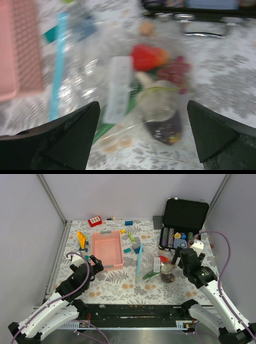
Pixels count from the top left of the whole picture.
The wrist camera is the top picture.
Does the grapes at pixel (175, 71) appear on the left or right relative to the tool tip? Right
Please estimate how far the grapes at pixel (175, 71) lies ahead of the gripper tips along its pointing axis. Around 114 mm
